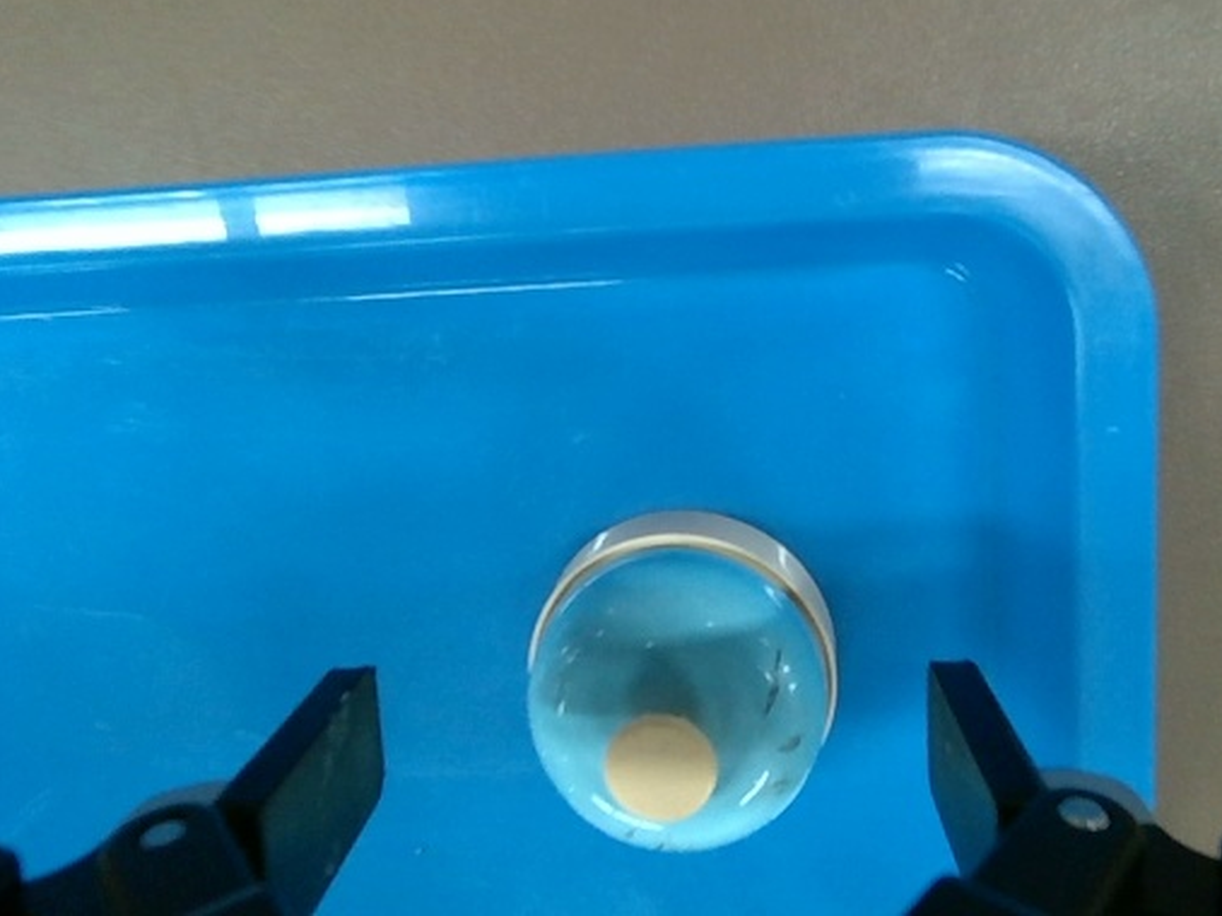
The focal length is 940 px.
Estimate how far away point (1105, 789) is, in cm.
10.9
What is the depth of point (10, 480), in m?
0.212
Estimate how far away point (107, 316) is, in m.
0.204
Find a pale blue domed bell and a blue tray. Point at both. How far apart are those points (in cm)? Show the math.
Pale blue domed bell: pixel (685, 705), depth ≈ 16.6 cm
Blue tray: pixel (420, 459), depth ≈ 20.4 cm
Gap in the image plane ≈ 7.1 cm
Depth gap = 20.4 − 16.6 = 3.8 cm
Total distance = √(gap in the image plane² + depth gap²) = √(7.1² + 3.8²) = 8.1 cm
